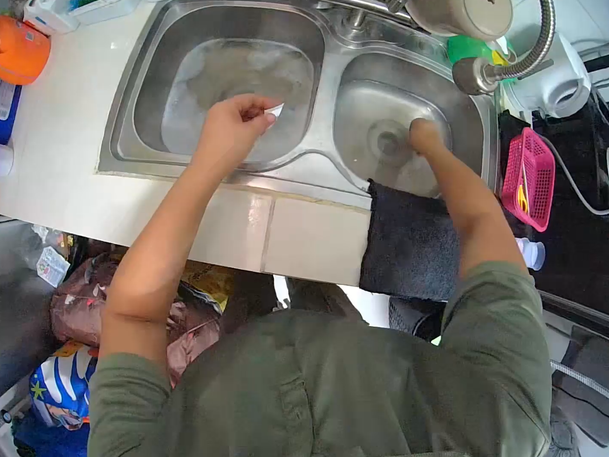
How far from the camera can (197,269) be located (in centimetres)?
93.8

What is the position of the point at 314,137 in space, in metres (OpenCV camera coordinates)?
(0.015, -0.140, 0.387)

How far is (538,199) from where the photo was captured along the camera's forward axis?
382 millimetres

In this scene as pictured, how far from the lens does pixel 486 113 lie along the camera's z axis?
417 mm

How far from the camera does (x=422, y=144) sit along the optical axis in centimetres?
40.6

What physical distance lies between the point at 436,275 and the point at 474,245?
0.159 metres

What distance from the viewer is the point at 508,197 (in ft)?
1.263

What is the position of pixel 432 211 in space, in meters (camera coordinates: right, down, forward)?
(0.207, -0.031, 0.393)

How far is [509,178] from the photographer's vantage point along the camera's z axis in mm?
386

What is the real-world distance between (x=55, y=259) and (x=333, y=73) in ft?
3.534

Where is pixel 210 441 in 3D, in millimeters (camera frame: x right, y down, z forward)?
(-73, 165, 146)

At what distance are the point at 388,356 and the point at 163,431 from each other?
21.7cm

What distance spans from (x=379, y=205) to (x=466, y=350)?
0.827 ft

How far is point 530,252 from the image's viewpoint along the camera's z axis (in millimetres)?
346

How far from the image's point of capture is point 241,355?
27.1 cm

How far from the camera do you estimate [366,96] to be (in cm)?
52.8
